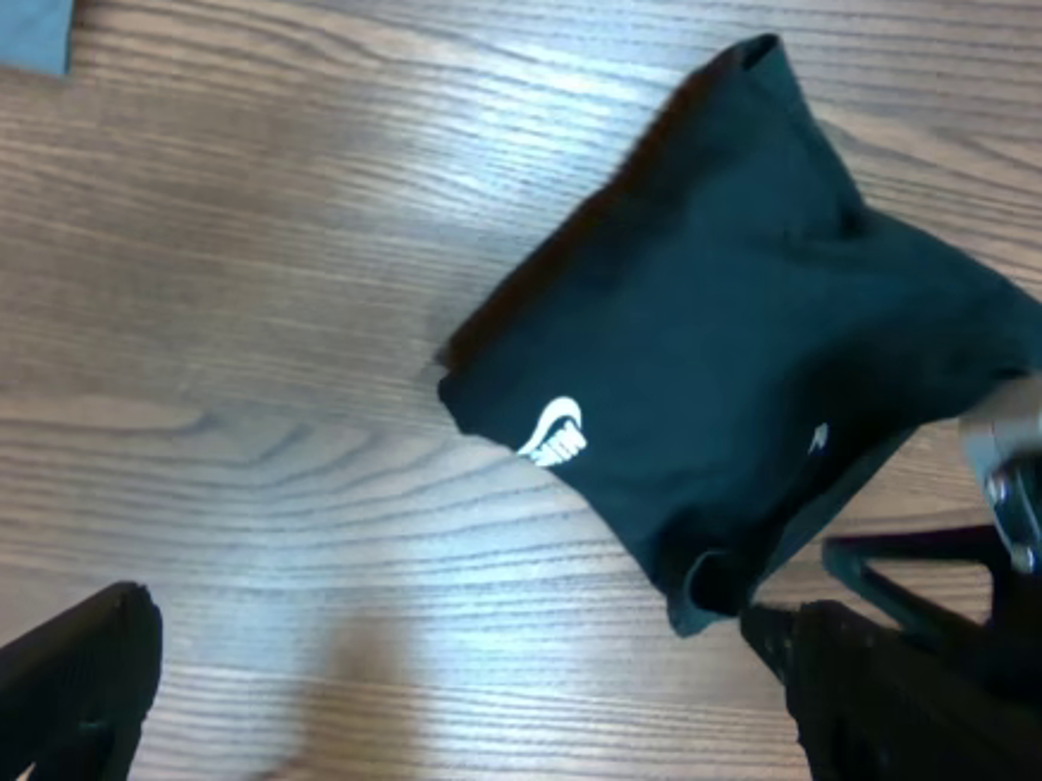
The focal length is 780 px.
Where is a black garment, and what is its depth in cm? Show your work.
Location: (756, 326)
Endpoints: (591, 500), (881, 213)
Size in pixels = sqrt((881 - 591)^2 + (500 - 213)^2) = 408 px
Actual size: about 17.1 cm
Depth = focal length * actual size / size in pixels = 780 * 17.1 / 408 = 32.7 cm
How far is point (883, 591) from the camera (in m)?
0.299
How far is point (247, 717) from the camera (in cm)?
35.8
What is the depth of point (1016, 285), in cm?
34.4
